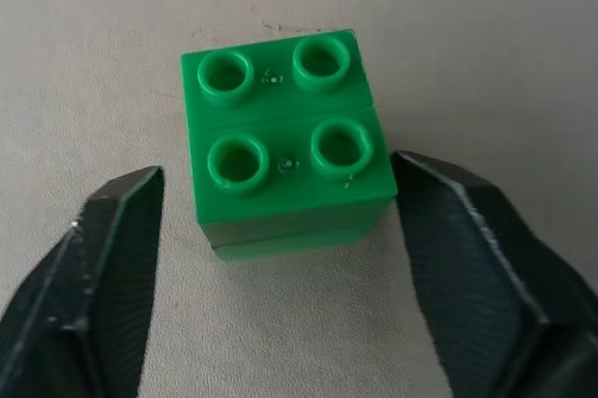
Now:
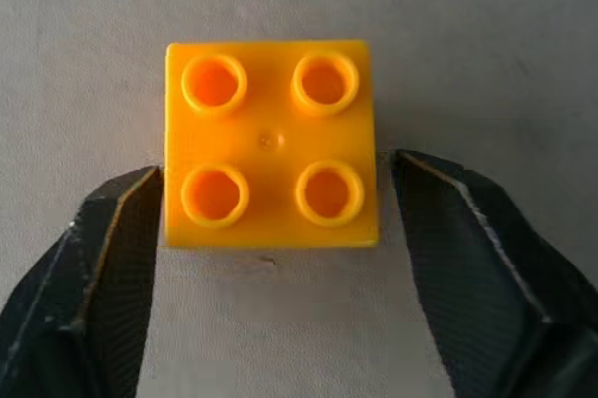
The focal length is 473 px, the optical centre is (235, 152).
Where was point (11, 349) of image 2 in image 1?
on the gripper
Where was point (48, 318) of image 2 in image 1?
on the gripper
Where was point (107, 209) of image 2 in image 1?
on the gripper
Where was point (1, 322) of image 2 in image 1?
on the gripper
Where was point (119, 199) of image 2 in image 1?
on the gripper
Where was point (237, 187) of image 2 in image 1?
moved
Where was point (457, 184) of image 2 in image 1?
on the gripper
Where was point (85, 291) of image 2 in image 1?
on the gripper
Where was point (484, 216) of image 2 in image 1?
on the gripper
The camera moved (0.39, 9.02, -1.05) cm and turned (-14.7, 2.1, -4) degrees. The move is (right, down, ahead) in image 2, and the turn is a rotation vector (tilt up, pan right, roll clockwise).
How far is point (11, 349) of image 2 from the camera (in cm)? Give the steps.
Same point in image 1: it moves with the camera, so can't triangulate
Estimated depth ≈ 5.7 cm
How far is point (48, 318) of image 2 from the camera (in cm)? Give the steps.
Same point in image 1: it moves with the camera, so can't triangulate
Estimated depth ≈ 6.0 cm
